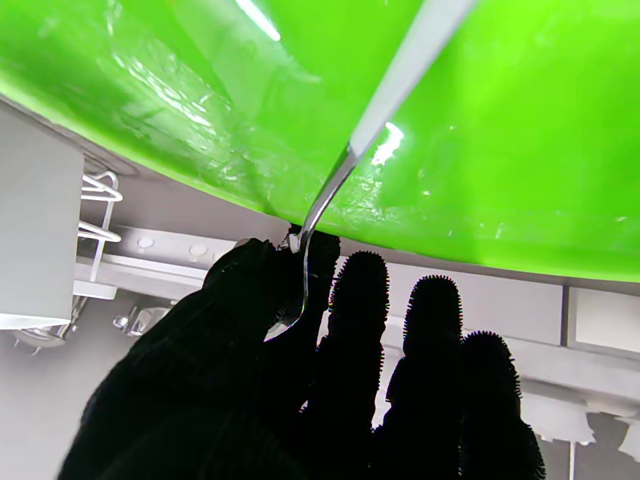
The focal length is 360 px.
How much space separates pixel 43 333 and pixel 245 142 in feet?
1.909

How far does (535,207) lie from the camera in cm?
9.6

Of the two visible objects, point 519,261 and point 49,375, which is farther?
point 49,375

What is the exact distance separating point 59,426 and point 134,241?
0.254 m

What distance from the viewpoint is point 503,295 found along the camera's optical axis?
13.51 inches

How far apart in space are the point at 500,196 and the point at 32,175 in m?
0.192

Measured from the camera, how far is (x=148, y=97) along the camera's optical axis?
77 mm

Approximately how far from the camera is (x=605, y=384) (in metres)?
0.291

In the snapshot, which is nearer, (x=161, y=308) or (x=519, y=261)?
(x=519, y=261)

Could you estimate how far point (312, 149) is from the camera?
0.317 feet

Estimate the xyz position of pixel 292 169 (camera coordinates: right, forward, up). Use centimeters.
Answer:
(-0.7, 9.9, 1.9)

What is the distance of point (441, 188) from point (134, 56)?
0.079m

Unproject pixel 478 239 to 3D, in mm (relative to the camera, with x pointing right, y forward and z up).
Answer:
(45, 103, 0)

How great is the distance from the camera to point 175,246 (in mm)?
505

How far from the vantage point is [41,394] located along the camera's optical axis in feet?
1.499

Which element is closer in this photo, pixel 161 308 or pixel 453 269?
pixel 453 269

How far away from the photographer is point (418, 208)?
10.5 centimetres

